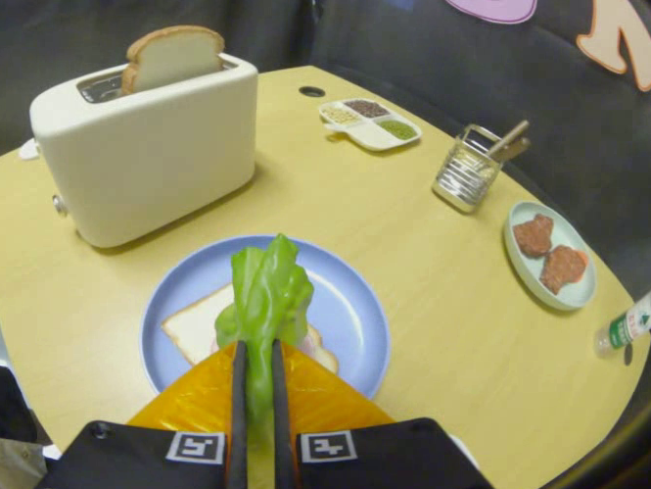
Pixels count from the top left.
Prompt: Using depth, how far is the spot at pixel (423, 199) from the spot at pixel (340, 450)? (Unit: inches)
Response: About 16.0 in.

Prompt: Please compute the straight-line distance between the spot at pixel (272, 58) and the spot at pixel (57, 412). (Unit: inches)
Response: About 37.4 in.

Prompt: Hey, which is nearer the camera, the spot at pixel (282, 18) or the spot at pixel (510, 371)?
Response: The spot at pixel (510, 371).

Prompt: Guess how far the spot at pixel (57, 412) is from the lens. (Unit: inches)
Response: About 6.3 in.

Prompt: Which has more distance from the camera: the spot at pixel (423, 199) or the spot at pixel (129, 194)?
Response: The spot at pixel (423, 199).

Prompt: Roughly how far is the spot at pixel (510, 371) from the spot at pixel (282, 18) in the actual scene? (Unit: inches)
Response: About 37.6 in.

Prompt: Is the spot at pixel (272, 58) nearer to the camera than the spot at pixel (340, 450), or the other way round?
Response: The spot at pixel (340, 450).

